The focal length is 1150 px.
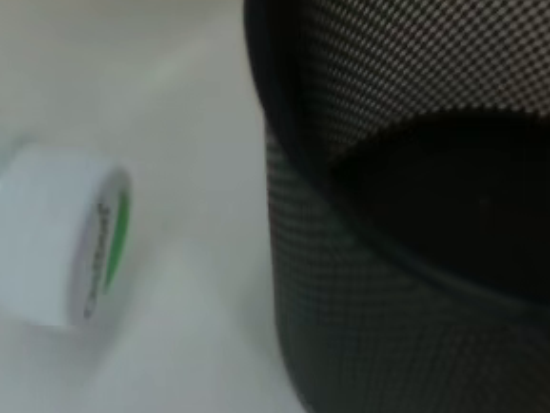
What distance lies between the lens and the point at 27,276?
19.7 centimetres

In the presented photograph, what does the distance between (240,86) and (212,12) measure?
20 millimetres

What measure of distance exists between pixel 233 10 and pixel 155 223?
0.178ft

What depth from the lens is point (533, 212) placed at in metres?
0.237

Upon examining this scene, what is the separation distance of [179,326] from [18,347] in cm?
3.4

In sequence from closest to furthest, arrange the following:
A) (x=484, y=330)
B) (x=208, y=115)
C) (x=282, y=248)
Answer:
(x=484, y=330) < (x=282, y=248) < (x=208, y=115)

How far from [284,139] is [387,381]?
5.1 cm

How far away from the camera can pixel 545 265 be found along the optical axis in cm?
23.2

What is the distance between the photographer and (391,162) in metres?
0.241

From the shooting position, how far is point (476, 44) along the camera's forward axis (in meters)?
0.222

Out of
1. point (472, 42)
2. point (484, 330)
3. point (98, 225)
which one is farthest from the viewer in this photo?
point (472, 42)

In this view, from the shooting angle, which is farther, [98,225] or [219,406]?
[219,406]

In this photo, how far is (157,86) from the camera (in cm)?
25.7

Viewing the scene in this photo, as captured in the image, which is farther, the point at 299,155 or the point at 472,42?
the point at 472,42

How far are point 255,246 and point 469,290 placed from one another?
116mm

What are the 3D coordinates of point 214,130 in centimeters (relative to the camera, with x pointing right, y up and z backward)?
(-1.3, 1.7, -25.2)

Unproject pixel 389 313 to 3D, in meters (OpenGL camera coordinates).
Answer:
(0.014, -0.013, -0.144)

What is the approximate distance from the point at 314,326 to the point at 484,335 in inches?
1.79

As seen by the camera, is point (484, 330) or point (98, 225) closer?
point (484, 330)

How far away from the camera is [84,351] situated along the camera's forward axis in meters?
0.231

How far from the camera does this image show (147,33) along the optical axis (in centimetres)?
26.3

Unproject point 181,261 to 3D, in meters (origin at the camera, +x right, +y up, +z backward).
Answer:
(-0.019, -0.011, -0.239)

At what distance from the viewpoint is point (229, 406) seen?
225mm
